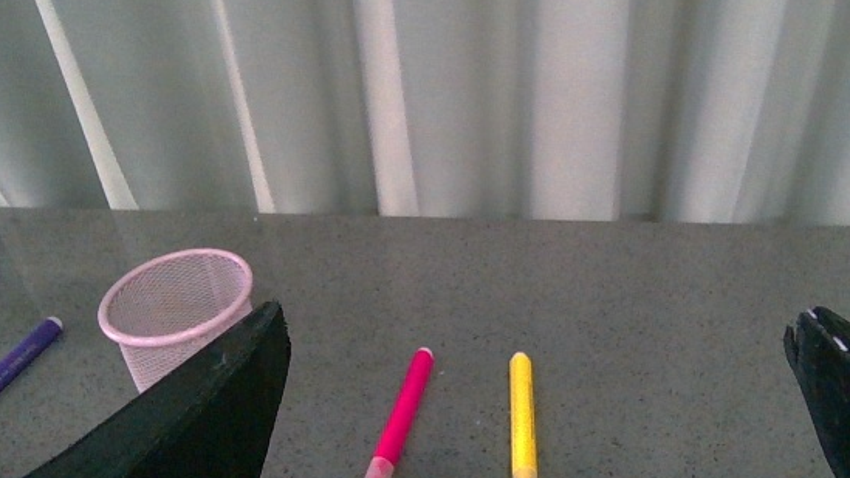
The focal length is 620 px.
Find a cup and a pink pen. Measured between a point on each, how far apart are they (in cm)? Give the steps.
Cup: pixel (174, 310), depth ≈ 44.5 cm
Pink pen: pixel (395, 435), depth ≈ 39.9 cm
Offset across the image ≈ 18.2 cm
Depth offset = 44.5 - 39.9 = 4.6 cm
Total distance = √(offset across the image² + depth offset²) = √(18.2² + 4.6²) = 18.8 cm
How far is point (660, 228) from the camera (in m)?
0.64
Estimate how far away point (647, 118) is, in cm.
62.3
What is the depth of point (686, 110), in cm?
61.2
